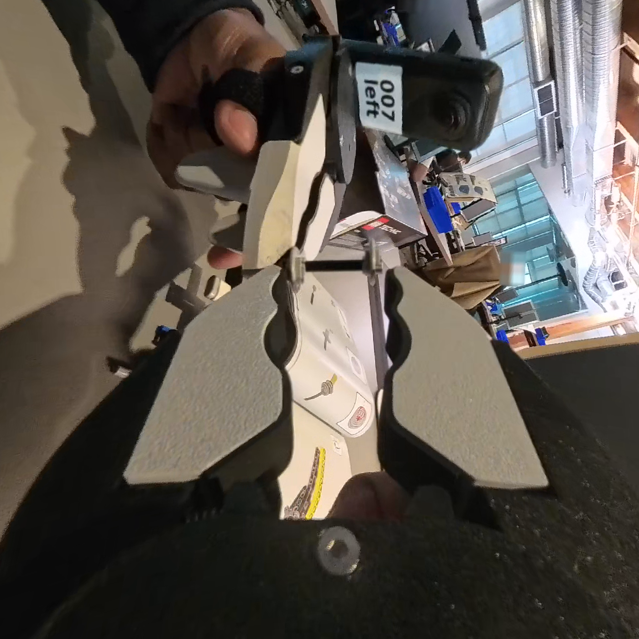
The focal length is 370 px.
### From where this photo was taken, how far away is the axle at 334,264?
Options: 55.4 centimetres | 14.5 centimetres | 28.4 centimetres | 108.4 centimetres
14.5 centimetres

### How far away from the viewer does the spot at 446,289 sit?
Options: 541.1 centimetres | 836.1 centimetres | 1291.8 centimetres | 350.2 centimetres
350.2 centimetres

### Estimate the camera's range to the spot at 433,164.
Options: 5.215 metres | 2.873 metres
2.873 metres

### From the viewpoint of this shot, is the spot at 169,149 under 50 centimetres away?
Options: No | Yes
Yes

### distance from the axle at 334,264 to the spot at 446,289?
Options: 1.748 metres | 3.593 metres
3.593 metres

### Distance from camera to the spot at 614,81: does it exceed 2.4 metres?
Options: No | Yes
Yes

